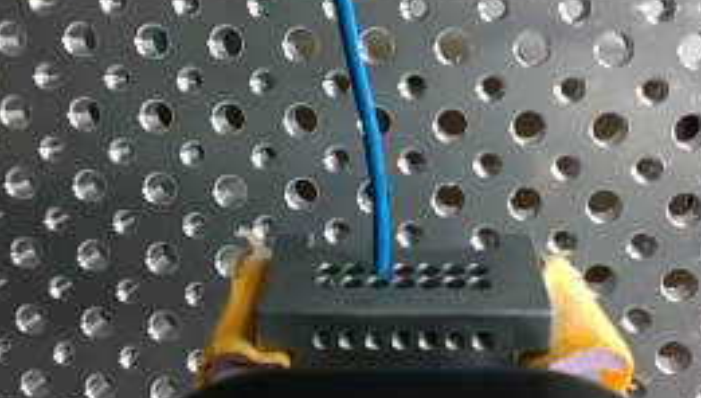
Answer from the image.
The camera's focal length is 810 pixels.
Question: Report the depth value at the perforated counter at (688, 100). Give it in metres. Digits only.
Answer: 0.199

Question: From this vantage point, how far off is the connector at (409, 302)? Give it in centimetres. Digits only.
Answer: 11.5

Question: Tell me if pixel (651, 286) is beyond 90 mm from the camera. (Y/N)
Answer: Y

